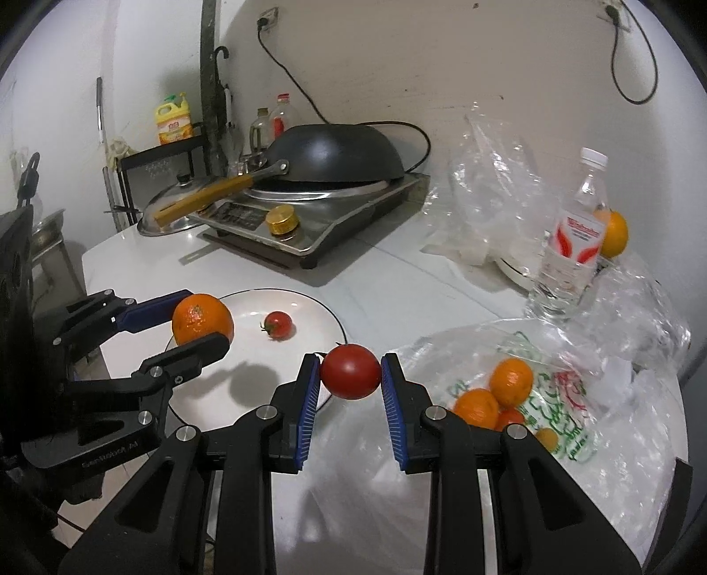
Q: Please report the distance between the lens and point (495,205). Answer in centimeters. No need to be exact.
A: 27 cm.
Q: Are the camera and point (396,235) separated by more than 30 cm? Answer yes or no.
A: Yes.
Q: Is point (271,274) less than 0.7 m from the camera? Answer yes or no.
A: Yes.
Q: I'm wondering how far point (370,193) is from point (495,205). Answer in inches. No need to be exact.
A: 8 in.
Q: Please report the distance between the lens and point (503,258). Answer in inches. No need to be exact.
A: 14 in.
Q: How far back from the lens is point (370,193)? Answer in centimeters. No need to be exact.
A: 42 cm.
